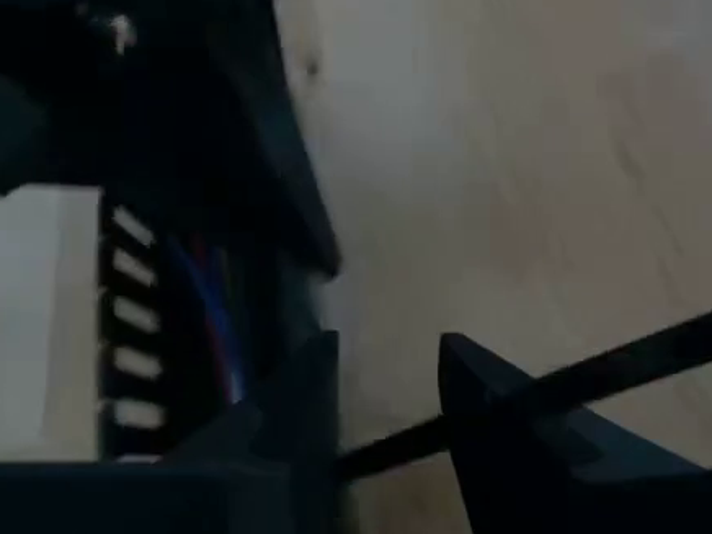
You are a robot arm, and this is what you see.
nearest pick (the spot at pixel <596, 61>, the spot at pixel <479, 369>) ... the spot at pixel <479, 369>
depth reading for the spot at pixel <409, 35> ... 19.4 centimetres
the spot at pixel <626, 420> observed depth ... 13.6 centimetres
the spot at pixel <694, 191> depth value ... 14.6 centimetres
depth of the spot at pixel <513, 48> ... 17.8 centimetres
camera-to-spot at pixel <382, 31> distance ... 19.9 centimetres
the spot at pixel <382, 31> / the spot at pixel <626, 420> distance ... 15.3 centimetres
